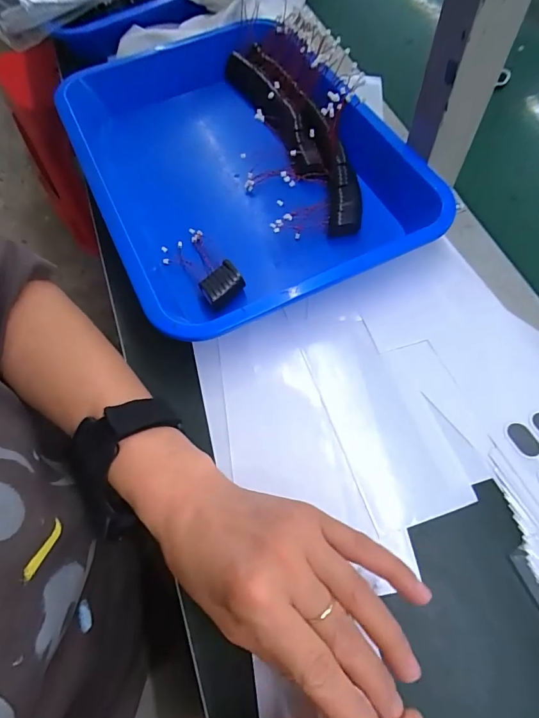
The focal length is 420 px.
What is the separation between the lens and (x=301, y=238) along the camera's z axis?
1.264 feet

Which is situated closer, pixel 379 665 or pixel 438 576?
pixel 379 665

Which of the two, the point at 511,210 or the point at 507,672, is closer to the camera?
the point at 507,672

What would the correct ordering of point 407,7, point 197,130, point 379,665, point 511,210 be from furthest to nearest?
1. point 407,7
2. point 197,130
3. point 511,210
4. point 379,665

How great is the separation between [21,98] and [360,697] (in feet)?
4.092

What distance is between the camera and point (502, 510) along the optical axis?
0.931 feet

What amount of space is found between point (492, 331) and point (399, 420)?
0.112 m

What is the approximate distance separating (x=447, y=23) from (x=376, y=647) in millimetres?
401

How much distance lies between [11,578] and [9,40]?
1.839ft

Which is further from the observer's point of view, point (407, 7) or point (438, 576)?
point (407, 7)

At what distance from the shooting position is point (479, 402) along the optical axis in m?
0.315

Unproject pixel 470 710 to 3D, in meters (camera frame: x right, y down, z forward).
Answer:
(0.113, 0.198, 0.238)

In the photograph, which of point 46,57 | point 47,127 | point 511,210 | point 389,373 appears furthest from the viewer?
point 47,127

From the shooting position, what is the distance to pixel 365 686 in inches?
7.78

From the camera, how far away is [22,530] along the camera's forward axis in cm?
23.5

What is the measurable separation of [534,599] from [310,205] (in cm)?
33.9

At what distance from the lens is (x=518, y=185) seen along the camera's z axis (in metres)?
0.414

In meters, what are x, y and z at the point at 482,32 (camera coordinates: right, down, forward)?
(0.144, -0.220, 0.285)

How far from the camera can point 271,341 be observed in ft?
1.130

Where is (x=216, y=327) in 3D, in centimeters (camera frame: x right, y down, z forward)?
(-3.8, -2.3, 30.5)

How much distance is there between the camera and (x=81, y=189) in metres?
1.102

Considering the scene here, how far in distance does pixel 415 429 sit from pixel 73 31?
56.1cm

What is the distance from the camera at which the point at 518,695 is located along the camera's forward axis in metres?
0.238
